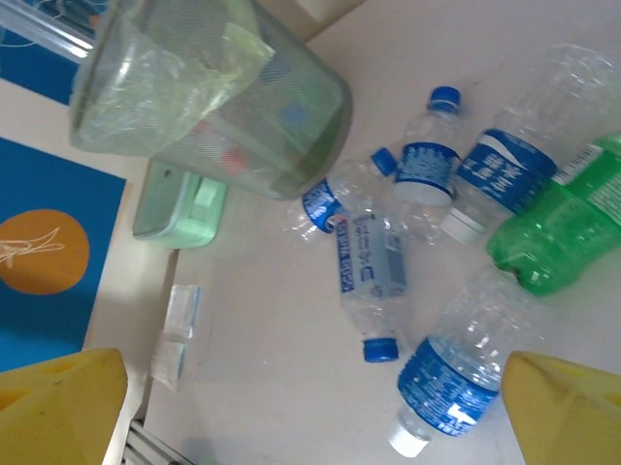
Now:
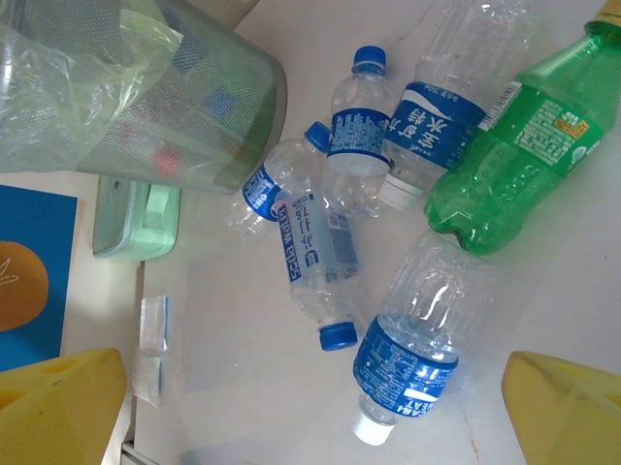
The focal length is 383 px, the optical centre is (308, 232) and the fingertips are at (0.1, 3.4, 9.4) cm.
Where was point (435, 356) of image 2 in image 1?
[482, 382]
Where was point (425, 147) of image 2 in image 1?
[496, 190]
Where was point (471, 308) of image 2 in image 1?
[522, 343]
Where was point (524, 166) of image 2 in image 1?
[594, 222]
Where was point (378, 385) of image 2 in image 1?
[424, 400]
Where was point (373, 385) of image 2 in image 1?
[418, 399]
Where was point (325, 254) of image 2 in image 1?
[381, 272]
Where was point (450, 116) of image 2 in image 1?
[525, 166]
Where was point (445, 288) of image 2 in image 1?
[502, 321]
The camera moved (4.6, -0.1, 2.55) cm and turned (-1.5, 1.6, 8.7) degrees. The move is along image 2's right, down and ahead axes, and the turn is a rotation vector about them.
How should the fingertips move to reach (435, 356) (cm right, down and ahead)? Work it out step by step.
In image 1: (482, 382)
Lens distortion: small
Corrected for the turn = (482, 382) rotated by (1.5, -1.6, -8.7) degrees = (487, 342)
Parallax in x = 487 − 435 = 52 px
Pixels from centre = 487 − 308 = 179 px
Depth = (focal length × move right − pixels from centre × move ahead) / parallax = (383 × 4.6 − 179 × 2.55) / 52 = (1761.8 − 456.45) / 52 = 1305.35 / 52 = 25.1 cm
Right of the camera = (x − centre x) × depth / focal length = (435 − 308) × 25.1 / 383 = 8.3 cm
Down from the camera = (y − centre y) × depth / focal length = (356 − 232) × 25.1 / 383 = 8.1 cm
Offset = (right, down, depth) − fingertips = (8.3, 8.1, 25.1) − (0.1, 3.4, 9.4) = (8.2, 4.7, 15.7) cm
Would the fingertips close on that exact spot? no
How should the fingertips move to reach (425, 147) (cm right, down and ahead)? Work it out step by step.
In image 1: (496, 190)
Lens distortion: small
Corrected for the turn = (496, 190) rotated by (1.5, -1.6, -8.7) degrees = (475, 154)
Parallax in x = 475 − 425 = 50 px
Pixels from centre = 475 − 308 = 167 px
Depth = (focal length × move right − pixels from centre × move ahead) / parallax = (383 × 4.6 − 167 × 2.55) / 50 = (1761.8 − 425.85) / 50 = 1335.95 / 50 = 26.7 cm
Right of the camera = (x − centre x) × depth / focal length = (425 − 308) × 26.7 / 383 = 8.2 cm
Down from the camera = (y − centre y) × depth / focal length = (147 − 232) × 26.7 / 383 = -5.9 cm
Offset = (right, down, depth) − fingertips = (8.2, -5.9, 26.7) − (0.1, 3.4, 9.4) = (8.1, -9.3, 17.3) cm
Would the fingertips close on that exact spot? no
